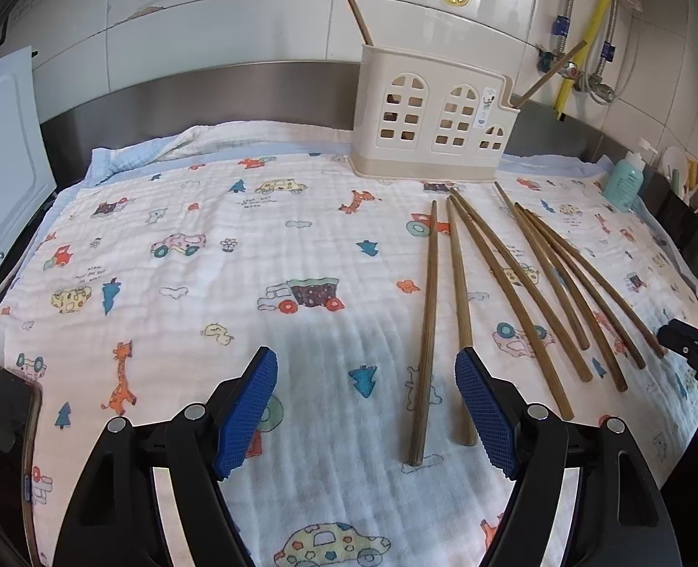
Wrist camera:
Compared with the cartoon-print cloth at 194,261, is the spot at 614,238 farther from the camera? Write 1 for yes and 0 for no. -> 1
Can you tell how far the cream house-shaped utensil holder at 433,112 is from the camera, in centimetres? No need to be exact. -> ~26 cm
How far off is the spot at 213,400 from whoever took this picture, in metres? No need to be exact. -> ~0.08 m
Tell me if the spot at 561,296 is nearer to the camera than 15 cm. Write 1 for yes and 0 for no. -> 0
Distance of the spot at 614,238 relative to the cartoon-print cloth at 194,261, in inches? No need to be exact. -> ~20 in
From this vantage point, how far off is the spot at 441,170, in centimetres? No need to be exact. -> ~31 cm
